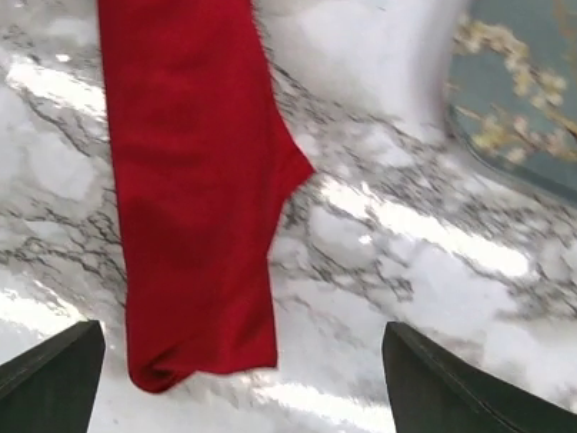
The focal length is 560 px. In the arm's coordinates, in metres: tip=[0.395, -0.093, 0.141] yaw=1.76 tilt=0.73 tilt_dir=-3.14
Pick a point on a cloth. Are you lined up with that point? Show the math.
Cloth: pixel (209, 165)
Spot straight below the gripper: (217, 278)
Gap right in the picture ≈ -0.001 m
Gap up in the picture ≈ 0.047 m
Picture right, in the arm's axes = (cos(yaw), sin(yaw)) = (cos(1.76), sin(1.76)) = (-0.188, 0.982)
Picture up, in the arm's axes = (-sin(yaw), cos(yaw)) = (-0.982, -0.188)
Move = gap right * picture right + gap up * picture up = -0.001 * (-0.188, 0.982) + 0.047 * (-0.982, -0.188) = (-0.046, -0.010) m
New position = tip + move = (0.395, -0.093) + (-0.046, -0.010) = (0.349, -0.103) m
Distance to move = sqrt((-0.046)^2 + (-0.010)^2) = 0.047 m
Lined up (within 0.02 m)? 0.047 >= 0.02, so no
